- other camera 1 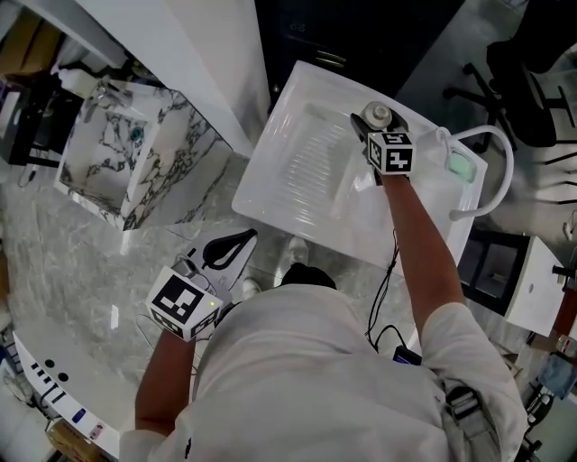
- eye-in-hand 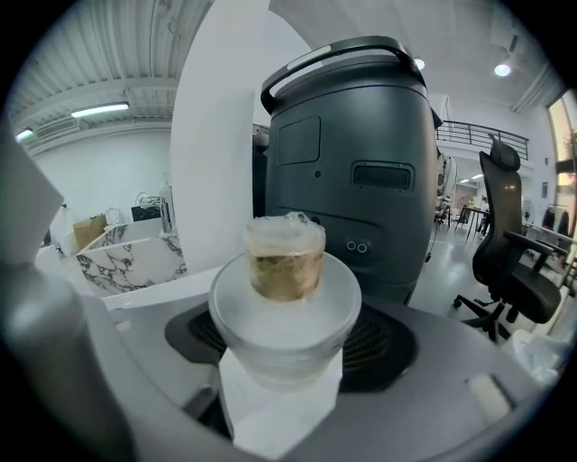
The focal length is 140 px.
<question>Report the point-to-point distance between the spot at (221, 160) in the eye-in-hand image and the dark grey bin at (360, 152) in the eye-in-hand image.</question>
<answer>370 millimetres</answer>
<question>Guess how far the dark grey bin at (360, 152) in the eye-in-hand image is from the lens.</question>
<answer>253 millimetres</answer>
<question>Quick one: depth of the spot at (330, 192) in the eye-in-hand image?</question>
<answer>317 millimetres</answer>
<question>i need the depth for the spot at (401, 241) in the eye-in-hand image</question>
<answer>240 millimetres</answer>
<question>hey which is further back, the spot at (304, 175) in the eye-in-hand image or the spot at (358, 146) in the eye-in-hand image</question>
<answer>the spot at (304, 175) in the eye-in-hand image</answer>
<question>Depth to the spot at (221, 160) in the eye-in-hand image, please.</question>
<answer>353 millimetres</answer>
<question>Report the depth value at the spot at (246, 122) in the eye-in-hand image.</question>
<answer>364 millimetres</answer>
